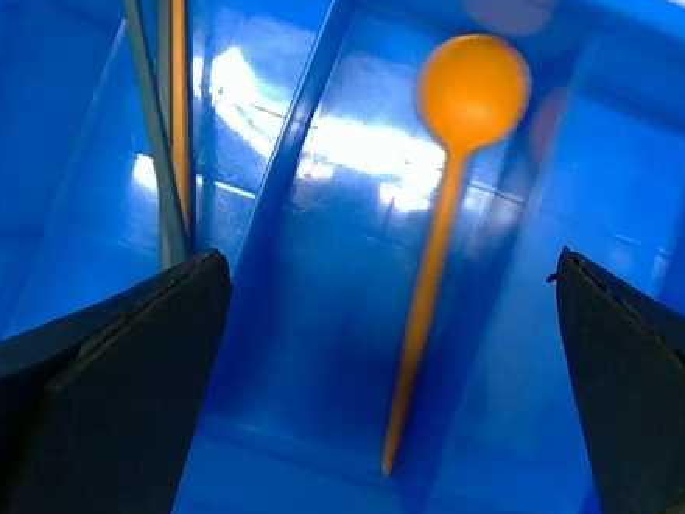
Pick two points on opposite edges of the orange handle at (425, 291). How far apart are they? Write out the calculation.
True size ≈ 13.0 cm
Edges: (384, 474), (457, 155)
Apparent size = √((457 − 384)² + (474 − 155)²) = 327 px
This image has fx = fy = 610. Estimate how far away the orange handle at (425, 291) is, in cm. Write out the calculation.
Depth = focal length × true size / apparent size = 610 × 13.0 / 327 = 24.3 cm
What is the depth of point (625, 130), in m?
0.253
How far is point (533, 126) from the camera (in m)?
0.221
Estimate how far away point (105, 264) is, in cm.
23.3
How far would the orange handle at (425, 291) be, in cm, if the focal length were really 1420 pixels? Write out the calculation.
Depth = focal length × true size / apparent size = 1420 × 13.0 / 327 = 56.5 cm
